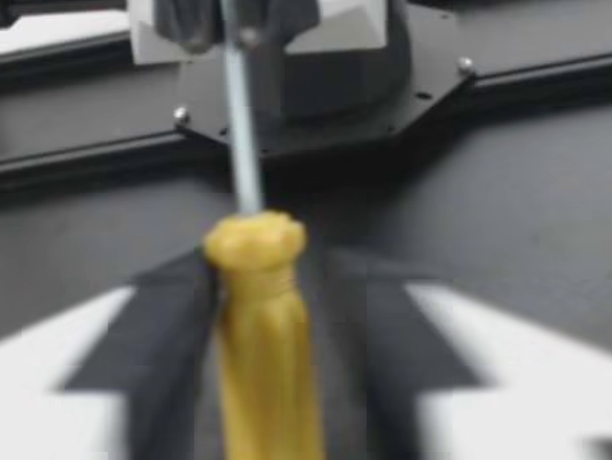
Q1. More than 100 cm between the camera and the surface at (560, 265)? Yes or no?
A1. No.

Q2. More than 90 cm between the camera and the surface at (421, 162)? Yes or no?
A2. No.

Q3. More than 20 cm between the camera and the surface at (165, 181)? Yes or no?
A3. Yes.

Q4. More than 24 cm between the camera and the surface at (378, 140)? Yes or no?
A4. Yes.

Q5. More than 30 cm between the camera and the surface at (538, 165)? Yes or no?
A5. Yes.

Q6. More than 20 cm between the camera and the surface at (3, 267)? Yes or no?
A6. Yes.

